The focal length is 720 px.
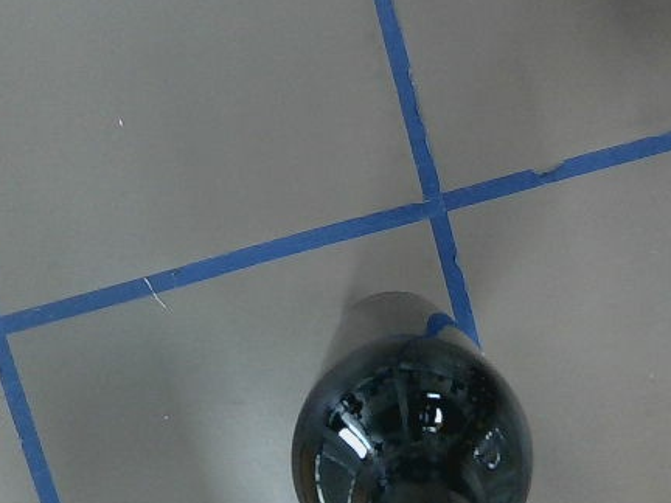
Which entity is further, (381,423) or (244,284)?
(244,284)

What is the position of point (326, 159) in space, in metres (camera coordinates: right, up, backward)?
(-0.004, 0.048, -0.375)

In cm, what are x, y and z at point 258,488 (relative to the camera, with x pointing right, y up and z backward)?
(-4.2, -12.8, -38.6)

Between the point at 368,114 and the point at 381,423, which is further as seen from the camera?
the point at 368,114

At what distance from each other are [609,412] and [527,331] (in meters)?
0.064

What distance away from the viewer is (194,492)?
387mm

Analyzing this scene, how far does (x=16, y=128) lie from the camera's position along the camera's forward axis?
0.379 meters

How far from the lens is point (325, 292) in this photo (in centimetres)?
37.8

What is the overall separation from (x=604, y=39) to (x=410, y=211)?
13.3 centimetres

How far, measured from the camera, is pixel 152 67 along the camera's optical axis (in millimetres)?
375

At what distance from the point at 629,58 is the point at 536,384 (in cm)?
17.7

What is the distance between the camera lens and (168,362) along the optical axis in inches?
15.10

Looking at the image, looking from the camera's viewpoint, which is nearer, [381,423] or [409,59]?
[381,423]

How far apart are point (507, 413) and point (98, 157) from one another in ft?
0.863

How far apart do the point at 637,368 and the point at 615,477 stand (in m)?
0.061

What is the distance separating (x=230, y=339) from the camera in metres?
0.382

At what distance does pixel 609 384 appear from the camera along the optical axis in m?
0.376

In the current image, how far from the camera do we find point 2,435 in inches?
15.30

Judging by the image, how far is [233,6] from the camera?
372 millimetres

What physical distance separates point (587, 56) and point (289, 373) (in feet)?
0.744

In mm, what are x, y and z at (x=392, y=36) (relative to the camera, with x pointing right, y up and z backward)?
(29, 110, -370)
